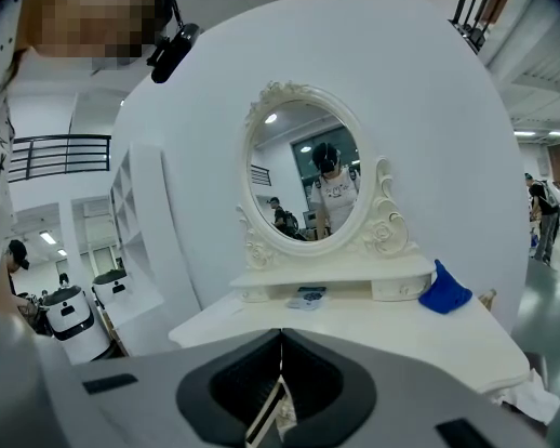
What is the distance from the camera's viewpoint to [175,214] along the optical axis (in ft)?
3.541

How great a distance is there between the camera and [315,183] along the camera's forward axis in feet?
1.995

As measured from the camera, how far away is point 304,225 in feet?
2.098

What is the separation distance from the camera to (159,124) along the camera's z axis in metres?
1.115

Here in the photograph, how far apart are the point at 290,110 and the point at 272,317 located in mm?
766

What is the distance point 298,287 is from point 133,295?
1611 mm

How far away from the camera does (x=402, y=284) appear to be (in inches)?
14.20

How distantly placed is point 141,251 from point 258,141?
1.548 metres

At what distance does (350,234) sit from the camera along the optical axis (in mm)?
530

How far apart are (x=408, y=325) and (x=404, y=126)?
588 millimetres

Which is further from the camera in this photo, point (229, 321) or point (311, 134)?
point (311, 134)

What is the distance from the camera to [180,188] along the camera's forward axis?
3.329ft

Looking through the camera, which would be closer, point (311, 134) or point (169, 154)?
point (311, 134)

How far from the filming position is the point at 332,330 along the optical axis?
1.153ft

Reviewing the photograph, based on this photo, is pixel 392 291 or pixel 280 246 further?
pixel 280 246

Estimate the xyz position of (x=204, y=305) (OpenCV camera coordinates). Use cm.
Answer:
(-56.4, 59.5, 105.8)

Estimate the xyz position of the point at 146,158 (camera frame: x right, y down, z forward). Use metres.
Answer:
(-0.969, -0.508, 0.987)
